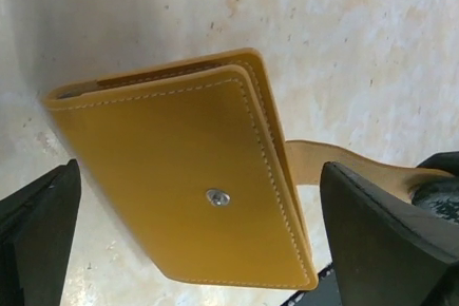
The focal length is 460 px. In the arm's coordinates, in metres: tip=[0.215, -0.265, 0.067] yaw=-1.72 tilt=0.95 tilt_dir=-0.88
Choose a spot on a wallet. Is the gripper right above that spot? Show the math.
Wallet: pixel (168, 128)
Spot straight below the gripper: (182, 168)
Gap right in the picture ≈ -0.006 m
Gap up in the picture ≈ 0.015 m
Picture right, in the arm's axes = (cos(yaw), sin(yaw)) = (cos(-1.72), sin(-1.72)) = (-0.149, -0.989)
Picture up, in the arm's axes = (-sin(yaw), cos(yaw)) = (0.989, -0.149)
Move = gap right × picture right + gap up × picture up = -0.006 × (-0.149, -0.989) + 0.015 × (0.989, -0.149) = (0.016, 0.004) m
New position = tip + move = (0.215, -0.265) + (0.016, 0.004) = (0.231, -0.261) m
Length of the move = √(0.016² + 0.004²) = 0.016 m
Lined up (within 0.02 m)? 0.016 < 0.02, so yes
